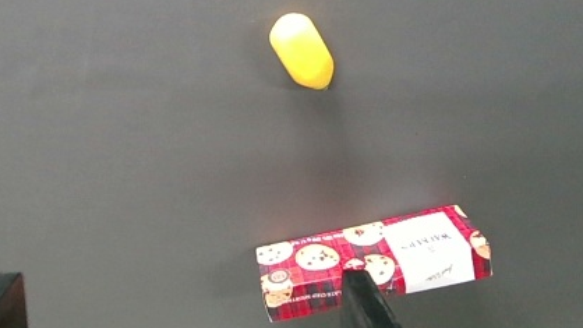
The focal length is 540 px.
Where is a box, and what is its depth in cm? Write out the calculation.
Position in the image: (430, 249)
Edges: (261, 284), (485, 237)
Apparent span = sqrt((485 - 261)**2 + (284 - 237)**2) = 229 px
Physical span ~ 25.2 cm
Depth = focal length * physical span / apparent span = 540 * 25.2 / 229 = 59.4 cm
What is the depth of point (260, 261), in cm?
61.0
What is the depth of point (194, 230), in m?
0.630
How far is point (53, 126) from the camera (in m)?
0.603
